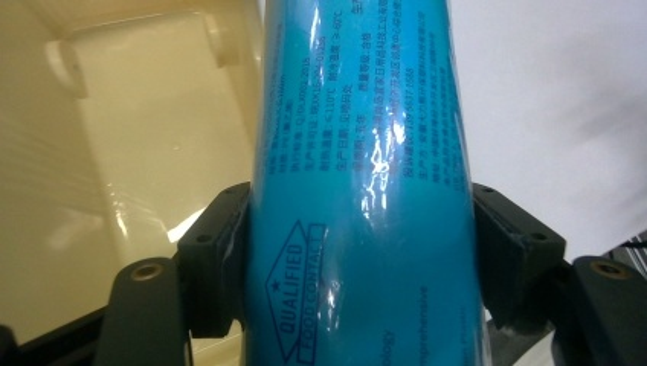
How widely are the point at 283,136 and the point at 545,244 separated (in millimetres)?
60

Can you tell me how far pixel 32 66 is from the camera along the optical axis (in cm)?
25.9

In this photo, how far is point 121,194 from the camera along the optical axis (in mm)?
295

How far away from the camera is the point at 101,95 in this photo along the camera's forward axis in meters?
0.306

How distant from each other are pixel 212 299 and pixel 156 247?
25.7 cm

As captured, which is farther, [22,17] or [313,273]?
[22,17]

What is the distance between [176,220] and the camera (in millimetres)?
299

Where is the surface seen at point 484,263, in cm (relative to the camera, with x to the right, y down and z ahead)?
(4.0, 2.0, 8.0)

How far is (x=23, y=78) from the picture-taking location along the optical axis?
244 mm

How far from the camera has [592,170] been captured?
41.4 centimetres

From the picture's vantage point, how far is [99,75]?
309 mm

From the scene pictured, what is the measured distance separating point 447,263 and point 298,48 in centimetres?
6.0

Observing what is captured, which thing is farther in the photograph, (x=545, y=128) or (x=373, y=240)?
(x=545, y=128)

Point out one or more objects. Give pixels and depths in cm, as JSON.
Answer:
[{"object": "tube", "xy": [359, 199], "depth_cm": 6.9}]

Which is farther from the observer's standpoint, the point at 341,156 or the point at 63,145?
the point at 63,145

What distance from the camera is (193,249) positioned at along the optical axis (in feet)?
0.220

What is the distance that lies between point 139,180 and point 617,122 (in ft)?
1.918

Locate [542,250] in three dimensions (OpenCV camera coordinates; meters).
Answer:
(0.045, 0.014, 0.067)
